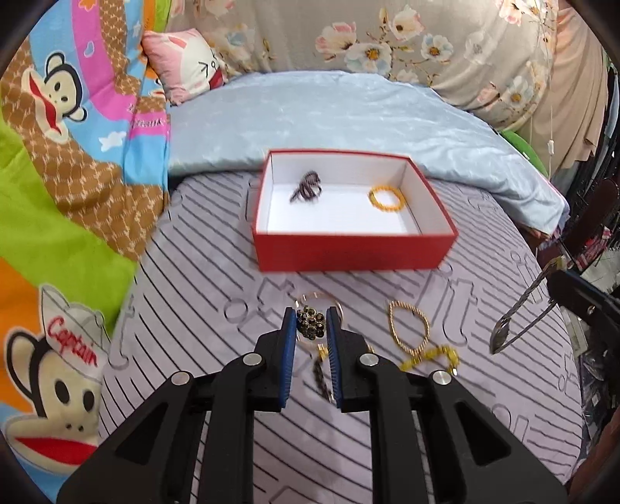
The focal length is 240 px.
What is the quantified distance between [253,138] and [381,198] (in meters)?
0.27

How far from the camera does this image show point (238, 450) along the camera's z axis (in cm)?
4.1

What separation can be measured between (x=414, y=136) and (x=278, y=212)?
402 millimetres

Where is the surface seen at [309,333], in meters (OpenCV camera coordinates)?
(0.000, 0.044, 0.124)

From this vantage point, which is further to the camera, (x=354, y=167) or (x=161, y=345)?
(x=354, y=167)

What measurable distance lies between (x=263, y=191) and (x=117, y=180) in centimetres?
28.0

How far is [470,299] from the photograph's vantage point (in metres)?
0.25

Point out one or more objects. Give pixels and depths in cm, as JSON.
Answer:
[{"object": "grey striped sheet", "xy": [194, 295], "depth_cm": 24.4}, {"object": "pale blue quilt", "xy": [349, 116], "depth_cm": 53.3}]

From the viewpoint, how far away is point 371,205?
0.36 meters

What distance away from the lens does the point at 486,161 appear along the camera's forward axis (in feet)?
1.57

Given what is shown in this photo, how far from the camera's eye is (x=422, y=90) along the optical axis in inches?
34.31

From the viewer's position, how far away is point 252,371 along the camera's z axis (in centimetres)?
7.3

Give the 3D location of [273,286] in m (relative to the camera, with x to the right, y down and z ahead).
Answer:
(-0.041, 0.039, 0.261)

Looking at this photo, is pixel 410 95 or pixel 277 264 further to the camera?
pixel 410 95

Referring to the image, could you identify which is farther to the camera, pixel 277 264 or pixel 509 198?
pixel 509 198

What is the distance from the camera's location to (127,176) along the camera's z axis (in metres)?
0.33

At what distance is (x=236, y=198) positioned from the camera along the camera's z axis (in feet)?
1.16

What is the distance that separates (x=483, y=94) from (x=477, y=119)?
0.530 feet
